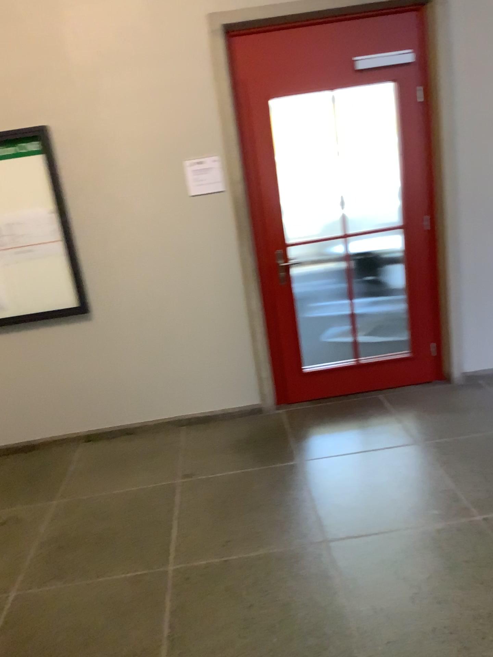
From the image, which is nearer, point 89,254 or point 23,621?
point 23,621

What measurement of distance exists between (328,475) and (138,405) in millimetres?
1413

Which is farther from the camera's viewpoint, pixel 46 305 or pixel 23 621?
pixel 46 305

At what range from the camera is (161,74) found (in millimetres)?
3160

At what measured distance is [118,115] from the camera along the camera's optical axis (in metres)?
3.19

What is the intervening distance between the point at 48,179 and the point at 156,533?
2131mm

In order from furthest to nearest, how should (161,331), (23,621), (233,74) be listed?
(161,331)
(233,74)
(23,621)

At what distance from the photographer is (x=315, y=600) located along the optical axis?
6.72 ft

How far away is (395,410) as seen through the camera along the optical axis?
3496 mm

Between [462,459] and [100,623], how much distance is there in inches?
74.2

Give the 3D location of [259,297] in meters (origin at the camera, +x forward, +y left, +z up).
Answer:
(3.56, -0.09, 0.15)

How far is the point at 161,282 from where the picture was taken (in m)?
3.46

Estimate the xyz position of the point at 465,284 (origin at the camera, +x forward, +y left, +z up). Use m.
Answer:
(3.56, -1.43, 0.24)

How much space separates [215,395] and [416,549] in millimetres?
1747

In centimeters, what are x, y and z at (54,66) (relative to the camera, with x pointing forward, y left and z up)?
(312, 110, 146)

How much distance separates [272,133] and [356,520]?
2.25m

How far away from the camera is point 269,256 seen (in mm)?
3504

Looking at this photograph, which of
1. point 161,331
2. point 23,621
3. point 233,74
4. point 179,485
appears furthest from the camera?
point 161,331

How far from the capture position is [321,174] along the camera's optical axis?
3.40m

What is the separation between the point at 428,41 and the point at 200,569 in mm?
3167

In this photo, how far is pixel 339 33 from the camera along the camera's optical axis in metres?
3.22

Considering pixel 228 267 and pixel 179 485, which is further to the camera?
pixel 228 267

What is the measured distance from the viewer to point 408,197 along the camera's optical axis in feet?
11.3
